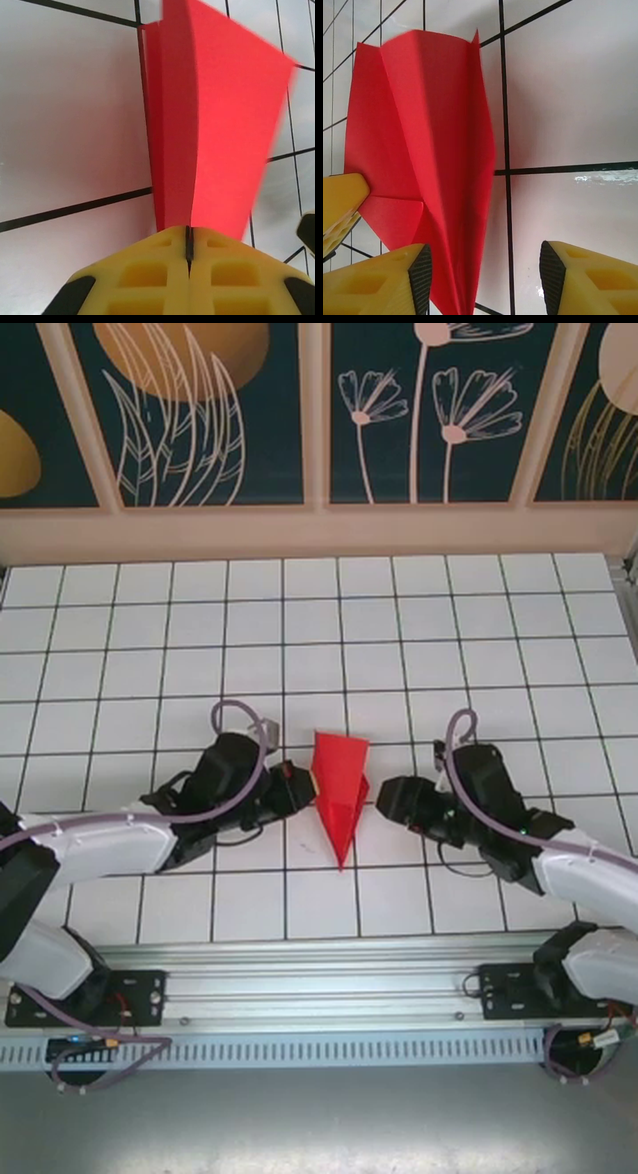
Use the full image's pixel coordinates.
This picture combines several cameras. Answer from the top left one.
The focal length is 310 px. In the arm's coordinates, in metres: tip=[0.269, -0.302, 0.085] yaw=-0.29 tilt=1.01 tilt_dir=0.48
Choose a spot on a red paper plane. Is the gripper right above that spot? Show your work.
Red paper plane: at (210, 122)
Spot straight below the gripper: (68, 221)
Offset right in the image ≈ 0.024 m
Offset up in the image ≈ 0.043 m
Image right, in the arm's axes = (cos(yaw), sin(yaw)) = (cos(-0.29), sin(-0.29)) = (0.958, -0.286)
Image up, in the arm's axes = (-sin(yaw), cos(yaw)) = (0.286, 0.958)
Move = offset right · image right + offset up · image up = 0.024 · (0.958, -0.286) + 0.043 · (0.286, 0.958) = (0.035, 0.034) m
Goal = tip + move = (0.269, -0.302) + (0.035, 0.034) = (0.304, -0.268) m
Distance to move = √(0.035² + 0.034²) = 0.049 m
Lined up (within 0.02 m)? 0.049 ≥ 0.02, so no
